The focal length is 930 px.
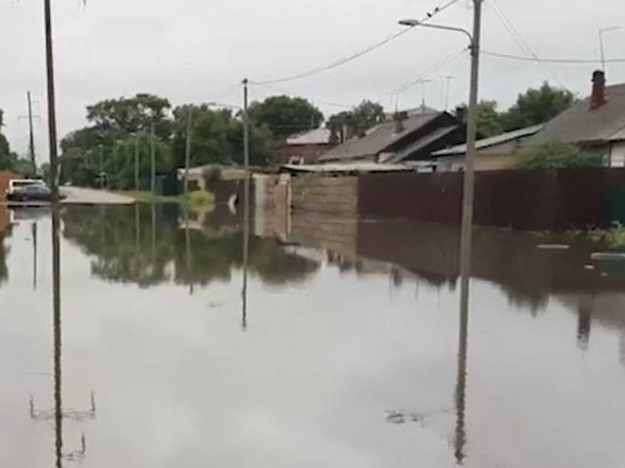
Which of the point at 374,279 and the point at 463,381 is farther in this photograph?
the point at 374,279

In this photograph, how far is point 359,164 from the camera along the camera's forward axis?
53.6 m

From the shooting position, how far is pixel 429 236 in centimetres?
2778

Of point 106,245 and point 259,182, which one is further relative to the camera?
point 259,182

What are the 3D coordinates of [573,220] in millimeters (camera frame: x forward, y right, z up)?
(27101, 7594, 398)

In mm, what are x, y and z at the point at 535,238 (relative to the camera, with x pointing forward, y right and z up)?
(26109, 6250, -128)

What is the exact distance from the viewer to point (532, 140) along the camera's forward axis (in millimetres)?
40731

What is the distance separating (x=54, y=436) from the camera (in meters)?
6.42

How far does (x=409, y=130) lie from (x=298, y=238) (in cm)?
3598

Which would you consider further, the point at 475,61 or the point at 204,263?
the point at 204,263

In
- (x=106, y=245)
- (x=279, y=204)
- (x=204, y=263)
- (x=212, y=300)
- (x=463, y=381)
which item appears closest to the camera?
(x=463, y=381)

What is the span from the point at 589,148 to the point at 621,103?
4.42m

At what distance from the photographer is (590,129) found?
131 feet

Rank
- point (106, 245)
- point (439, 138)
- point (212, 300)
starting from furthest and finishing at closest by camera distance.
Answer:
point (439, 138)
point (106, 245)
point (212, 300)

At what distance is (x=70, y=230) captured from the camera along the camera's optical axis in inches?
1174

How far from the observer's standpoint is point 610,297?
1418 centimetres

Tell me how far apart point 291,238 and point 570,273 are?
11631 mm

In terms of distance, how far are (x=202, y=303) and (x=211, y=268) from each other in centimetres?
504

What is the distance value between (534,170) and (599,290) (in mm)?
13538

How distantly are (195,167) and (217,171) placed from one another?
9.59 m

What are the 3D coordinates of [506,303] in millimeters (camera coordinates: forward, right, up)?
(13408, 2792, -1010)

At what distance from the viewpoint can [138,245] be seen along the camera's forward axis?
23756 mm

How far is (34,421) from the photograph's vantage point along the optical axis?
6.80 m
